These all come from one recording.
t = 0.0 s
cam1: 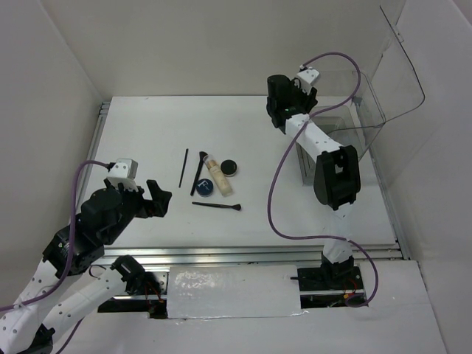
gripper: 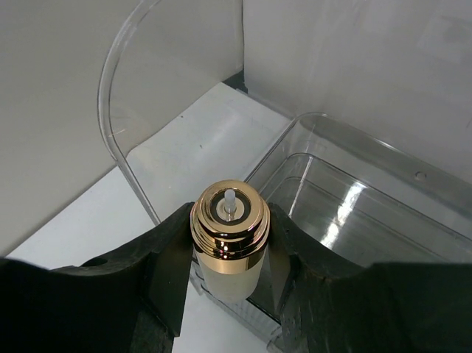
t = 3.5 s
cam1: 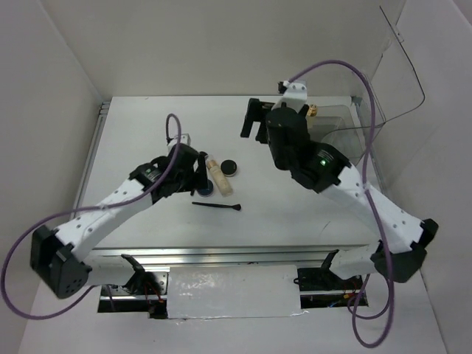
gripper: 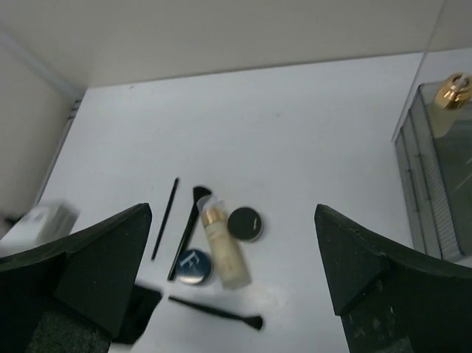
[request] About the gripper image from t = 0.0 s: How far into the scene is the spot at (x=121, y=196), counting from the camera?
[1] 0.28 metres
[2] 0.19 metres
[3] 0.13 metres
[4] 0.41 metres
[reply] [4]
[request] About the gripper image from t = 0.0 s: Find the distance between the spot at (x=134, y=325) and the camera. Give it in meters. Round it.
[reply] 0.06 metres.
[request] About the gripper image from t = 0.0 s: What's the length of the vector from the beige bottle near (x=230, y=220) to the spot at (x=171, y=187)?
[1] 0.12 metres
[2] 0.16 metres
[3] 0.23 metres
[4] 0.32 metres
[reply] [4]
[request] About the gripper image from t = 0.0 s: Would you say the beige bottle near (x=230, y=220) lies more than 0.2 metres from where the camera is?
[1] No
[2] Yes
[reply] [1]
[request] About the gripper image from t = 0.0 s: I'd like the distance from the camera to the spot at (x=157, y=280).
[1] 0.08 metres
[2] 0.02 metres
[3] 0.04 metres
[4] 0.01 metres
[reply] [1]
